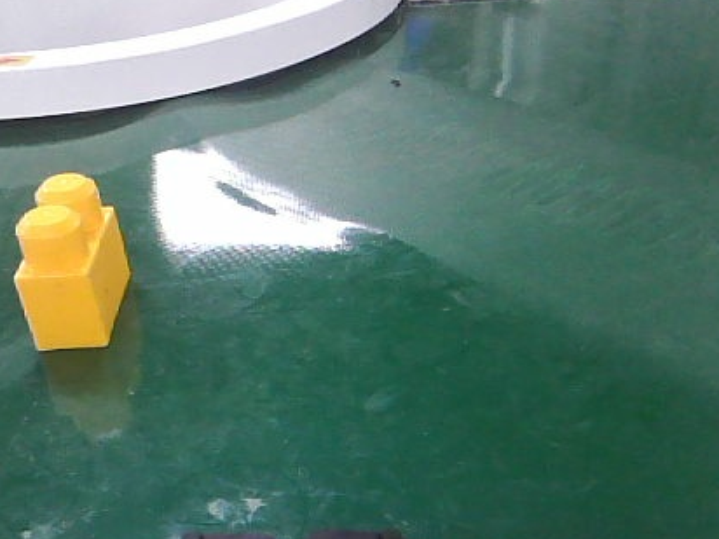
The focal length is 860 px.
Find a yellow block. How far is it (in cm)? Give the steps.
Location: (74, 271)
Opposite edges: (65, 173), (77, 347)
Span in the image = sqrt((77 - 65)**2 + (347 - 173)**2) = 174 px
Actual span ~ 7.5 cm
Depth = focal length * actual span / span in the image = 860 * 7.5 / 174 = 37.1 cm
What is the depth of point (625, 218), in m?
0.416
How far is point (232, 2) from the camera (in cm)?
84.8
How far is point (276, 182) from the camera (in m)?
0.475
